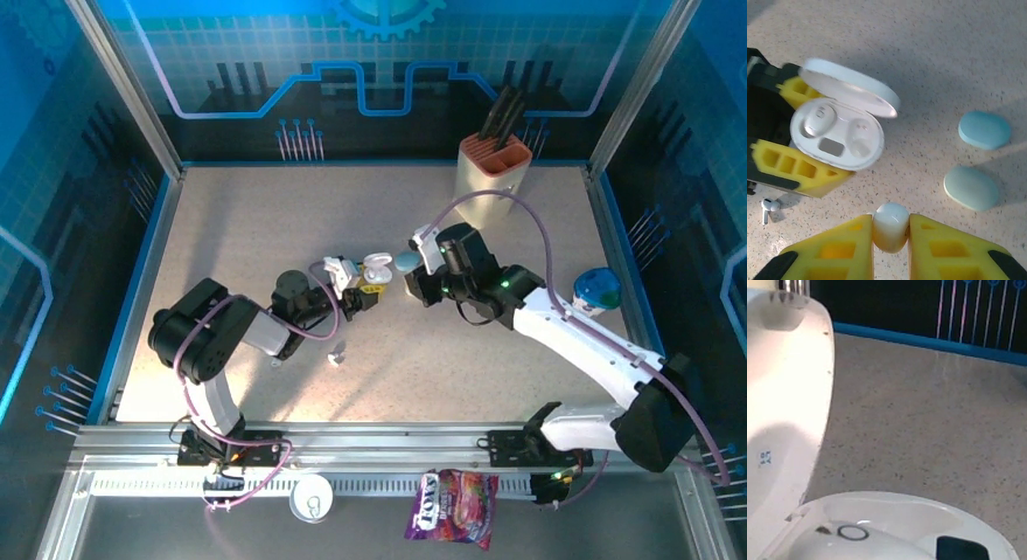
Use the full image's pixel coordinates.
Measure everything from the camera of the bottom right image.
For this image, determine the depth of the surface at <826, 391>. (in inches)
3.7
For this image, determine the depth of the surface at <1010, 547>. (in inches)
3.1
For this image, determine the depth of the surface at <1010, 420>. (in inches)
19.0
For this image, determine the depth of the surface at <946, 542>. (in inches)
2.9
For this image, determine the depth of the surface at <755, 378>. (in inches)
2.9
For this image, determine the depth of the surface at <890, 471>. (in inches)
15.3
Based on this photo, what's the distance between the surface at <826, 391> and the surface at <946, 542> in inches?
1.5
